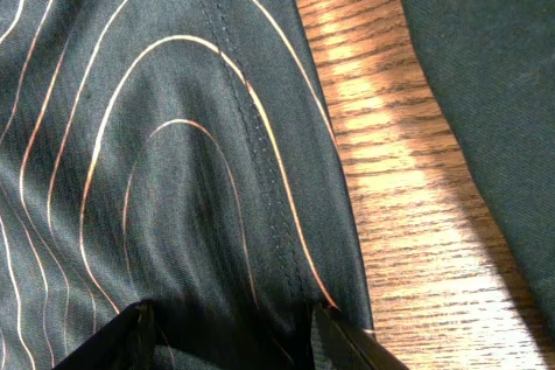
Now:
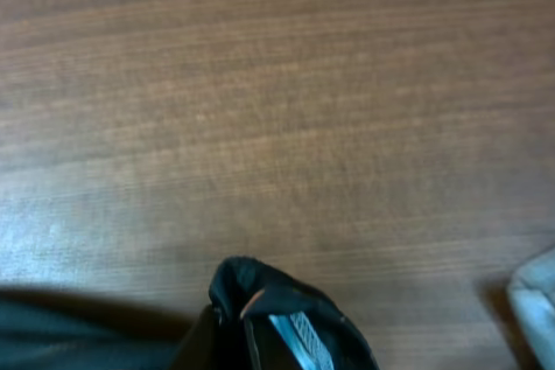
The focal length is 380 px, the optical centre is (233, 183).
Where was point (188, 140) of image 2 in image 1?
out of view
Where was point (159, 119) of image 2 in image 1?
out of view
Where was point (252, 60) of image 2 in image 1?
out of view
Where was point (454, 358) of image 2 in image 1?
out of view
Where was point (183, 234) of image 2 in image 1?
out of view
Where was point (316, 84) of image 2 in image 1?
out of view
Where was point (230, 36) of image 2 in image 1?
out of view
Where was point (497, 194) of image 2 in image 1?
out of view
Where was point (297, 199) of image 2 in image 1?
out of view
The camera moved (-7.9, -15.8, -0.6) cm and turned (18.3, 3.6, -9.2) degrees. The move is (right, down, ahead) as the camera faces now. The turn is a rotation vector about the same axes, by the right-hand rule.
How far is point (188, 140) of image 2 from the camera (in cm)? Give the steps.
In image 1: out of view, so can't triangulate
Estimated depth ≈ 14.6 cm
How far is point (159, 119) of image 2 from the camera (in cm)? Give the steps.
In image 1: out of view, so can't triangulate
Estimated depth ≈ 14.9 cm
